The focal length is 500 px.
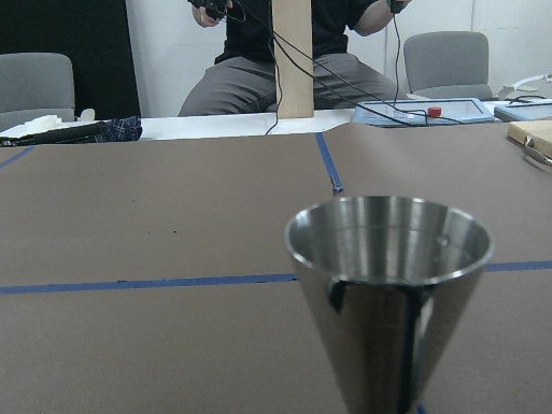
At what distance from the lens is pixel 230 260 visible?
0.364 meters

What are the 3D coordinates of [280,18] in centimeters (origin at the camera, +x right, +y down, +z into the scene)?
(1.1, -45.9, 122.1)

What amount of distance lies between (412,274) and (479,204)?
329mm

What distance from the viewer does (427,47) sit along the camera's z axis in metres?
2.292

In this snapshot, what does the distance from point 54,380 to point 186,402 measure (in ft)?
0.240

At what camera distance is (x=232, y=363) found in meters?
0.257

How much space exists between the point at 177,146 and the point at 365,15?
3.851 ft

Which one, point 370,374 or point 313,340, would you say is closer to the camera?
point 370,374

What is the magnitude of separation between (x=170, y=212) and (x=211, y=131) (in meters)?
0.775

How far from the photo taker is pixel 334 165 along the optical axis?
1.845 ft

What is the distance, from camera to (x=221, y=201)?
0.477m

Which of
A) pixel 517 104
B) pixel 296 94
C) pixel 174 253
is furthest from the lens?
pixel 296 94

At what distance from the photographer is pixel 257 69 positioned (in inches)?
62.08

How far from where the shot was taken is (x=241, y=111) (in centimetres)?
150.3

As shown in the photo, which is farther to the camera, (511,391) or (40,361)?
(40,361)

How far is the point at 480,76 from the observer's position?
2.404 m

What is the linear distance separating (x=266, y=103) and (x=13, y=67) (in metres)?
1.322

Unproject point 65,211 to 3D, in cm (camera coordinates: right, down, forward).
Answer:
(-19.9, 0.4, 47.4)

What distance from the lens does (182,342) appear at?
0.276 metres

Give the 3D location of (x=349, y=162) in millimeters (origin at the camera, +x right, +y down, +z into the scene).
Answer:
(83, -50, 568)

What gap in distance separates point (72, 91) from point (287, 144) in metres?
1.976

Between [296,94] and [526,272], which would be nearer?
[526,272]

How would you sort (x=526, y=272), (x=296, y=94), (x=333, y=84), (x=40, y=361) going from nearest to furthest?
(x=40, y=361) < (x=526, y=272) < (x=296, y=94) < (x=333, y=84)
